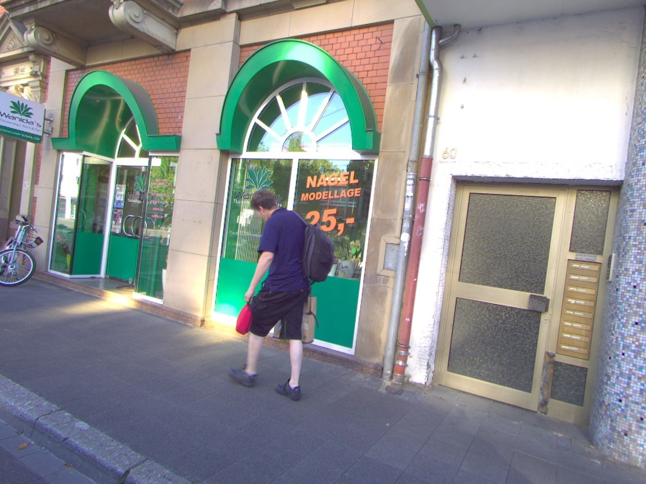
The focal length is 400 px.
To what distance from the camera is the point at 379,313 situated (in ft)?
14.4

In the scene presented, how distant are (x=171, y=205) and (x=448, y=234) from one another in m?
4.60

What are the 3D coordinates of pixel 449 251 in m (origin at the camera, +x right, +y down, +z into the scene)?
(1.41, 0.10, 4.34)

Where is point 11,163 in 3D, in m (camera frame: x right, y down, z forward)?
(-7.10, -1.72, 9.58)

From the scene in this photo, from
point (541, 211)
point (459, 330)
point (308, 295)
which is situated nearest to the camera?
point (308, 295)

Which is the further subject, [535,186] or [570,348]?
[535,186]

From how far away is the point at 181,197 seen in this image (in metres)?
6.00

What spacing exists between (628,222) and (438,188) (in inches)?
67.5

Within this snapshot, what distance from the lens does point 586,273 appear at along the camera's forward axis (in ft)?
12.1

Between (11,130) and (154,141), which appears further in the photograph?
(11,130)

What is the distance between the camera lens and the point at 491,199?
416 centimetres

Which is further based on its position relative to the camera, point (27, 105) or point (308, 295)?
point (27, 105)

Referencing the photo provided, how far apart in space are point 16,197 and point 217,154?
6960 millimetres

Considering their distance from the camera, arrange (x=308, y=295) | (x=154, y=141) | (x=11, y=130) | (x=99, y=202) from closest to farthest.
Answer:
(x=308, y=295)
(x=154, y=141)
(x=11, y=130)
(x=99, y=202)

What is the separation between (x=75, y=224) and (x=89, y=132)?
1.64 m

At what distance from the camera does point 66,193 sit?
784cm

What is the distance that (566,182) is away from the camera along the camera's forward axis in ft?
12.1

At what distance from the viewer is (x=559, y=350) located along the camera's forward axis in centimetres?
374

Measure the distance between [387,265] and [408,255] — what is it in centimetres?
26

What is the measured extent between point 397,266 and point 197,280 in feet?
9.76

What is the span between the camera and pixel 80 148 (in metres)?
7.47

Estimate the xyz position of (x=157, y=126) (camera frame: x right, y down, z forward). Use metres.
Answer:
(-2.59, -1.75, 6.45)

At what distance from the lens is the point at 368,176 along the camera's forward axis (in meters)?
10.8
